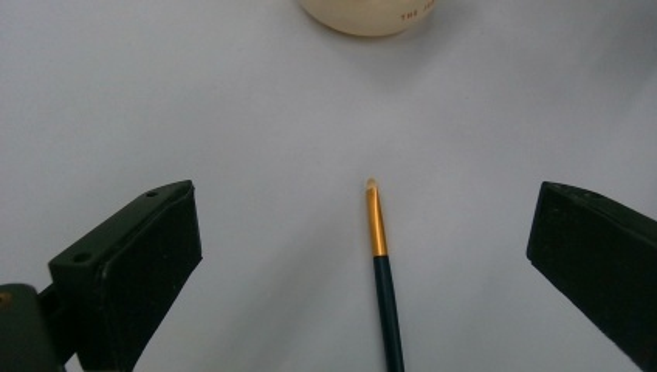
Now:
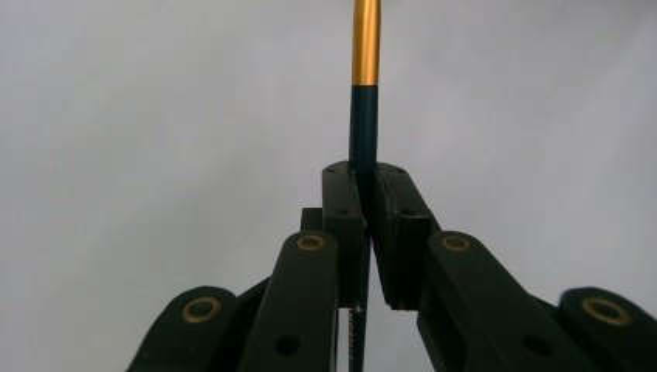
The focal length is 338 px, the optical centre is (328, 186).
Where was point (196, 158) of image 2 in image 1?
[230, 217]
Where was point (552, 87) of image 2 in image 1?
[560, 158]
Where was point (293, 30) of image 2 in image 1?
[323, 108]
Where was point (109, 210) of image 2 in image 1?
hidden
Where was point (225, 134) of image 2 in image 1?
[259, 195]
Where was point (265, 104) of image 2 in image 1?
[297, 170]
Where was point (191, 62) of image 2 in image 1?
[233, 134]
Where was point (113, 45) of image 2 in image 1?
[168, 119]
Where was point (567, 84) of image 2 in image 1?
[574, 155]
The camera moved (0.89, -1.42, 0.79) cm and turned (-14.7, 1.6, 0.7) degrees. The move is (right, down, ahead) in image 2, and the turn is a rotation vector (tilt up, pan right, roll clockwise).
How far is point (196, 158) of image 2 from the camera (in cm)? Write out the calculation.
In image 1: (230, 217)
Lens distortion: small
Corrected for the turn = (230, 217) rotated by (14.7, -1.6, -0.7) degrees = (219, 131)
Parallax in y = 131 - 158 = -27 px
Pixels from centre = 131 - 186 = -55 px
Depth = (focal length * move down - pixels from centre * move ahead) / parallax = (338 * (-1.42) - (-55) * 0.79) / (-27) = (-479.96 - (-43.45)) / (-27) = -436.51 / (-27) = 16.2 cm
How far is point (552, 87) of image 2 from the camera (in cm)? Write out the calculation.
In image 1: (560, 158)
Lens distortion: small
Corrected for the turn = (560, 158) rotated by (14.7, -1.6, -0.7) degrees = (558, 65)
Parallax in y = 65 - 87 = -22 px
Pixels from centre = 65 - 186 = -121 px
Depth = (focal length * move down - pixels from centre * move ahead) / parallax = (338 * (-1.42) - (-121) * 0.79) / (-22) = (-479.96 - (-95.59)) / (-22) = -384.37 / (-22) = 17.5 cm
